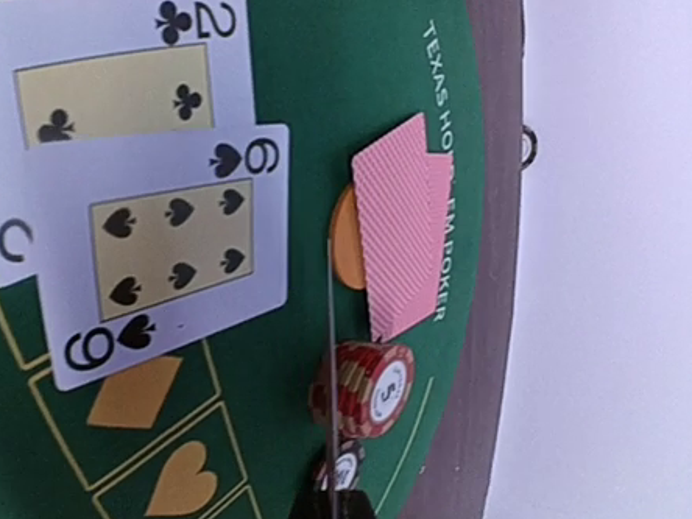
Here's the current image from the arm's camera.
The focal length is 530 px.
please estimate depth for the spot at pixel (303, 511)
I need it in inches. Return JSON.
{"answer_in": 3.3}

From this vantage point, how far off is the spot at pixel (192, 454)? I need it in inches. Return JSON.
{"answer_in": 6.4}

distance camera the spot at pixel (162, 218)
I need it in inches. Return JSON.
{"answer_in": 5.4}

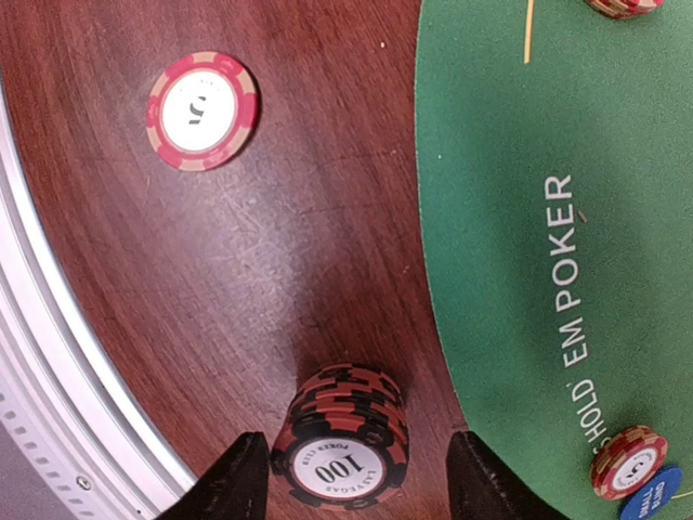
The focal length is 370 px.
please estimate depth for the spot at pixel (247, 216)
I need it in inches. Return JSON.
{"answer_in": 4.4}

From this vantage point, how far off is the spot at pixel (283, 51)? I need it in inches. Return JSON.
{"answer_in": 4.0}

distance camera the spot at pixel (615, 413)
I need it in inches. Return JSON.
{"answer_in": 4.9}

